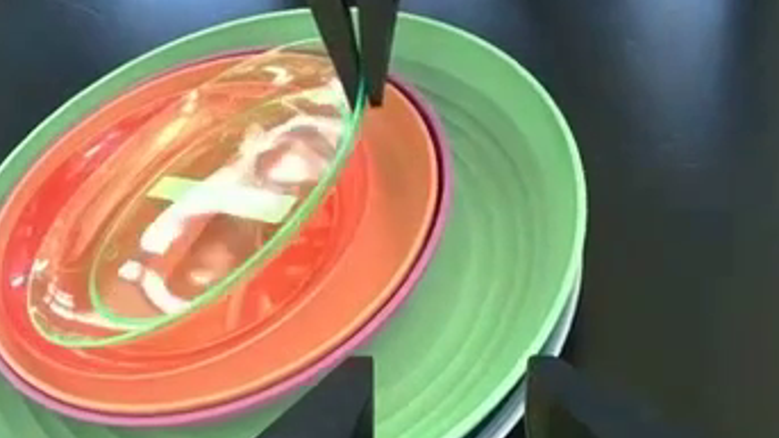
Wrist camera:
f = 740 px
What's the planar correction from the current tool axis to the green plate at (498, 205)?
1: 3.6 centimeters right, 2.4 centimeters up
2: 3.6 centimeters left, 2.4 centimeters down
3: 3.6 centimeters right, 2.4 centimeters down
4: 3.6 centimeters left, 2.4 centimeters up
3
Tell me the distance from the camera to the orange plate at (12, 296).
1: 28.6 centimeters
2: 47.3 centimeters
1
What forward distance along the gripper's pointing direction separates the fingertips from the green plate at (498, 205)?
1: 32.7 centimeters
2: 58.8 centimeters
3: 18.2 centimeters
3
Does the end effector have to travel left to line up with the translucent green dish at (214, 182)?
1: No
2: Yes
2
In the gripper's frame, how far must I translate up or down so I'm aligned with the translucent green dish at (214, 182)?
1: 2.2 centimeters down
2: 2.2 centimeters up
1
